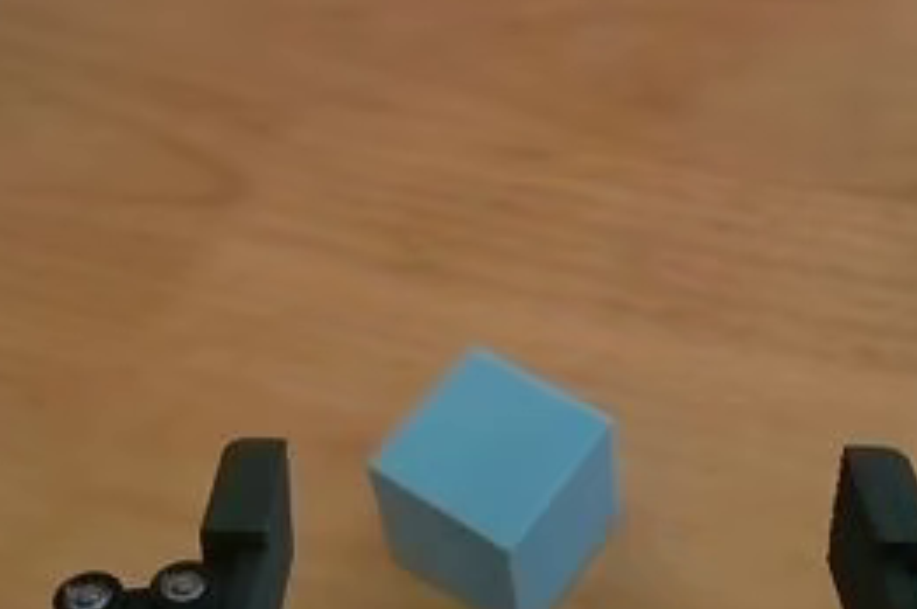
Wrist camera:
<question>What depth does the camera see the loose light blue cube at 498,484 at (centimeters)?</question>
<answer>I'd estimate 22.3 centimeters.</answer>
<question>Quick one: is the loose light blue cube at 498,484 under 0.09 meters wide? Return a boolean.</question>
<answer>True</answer>
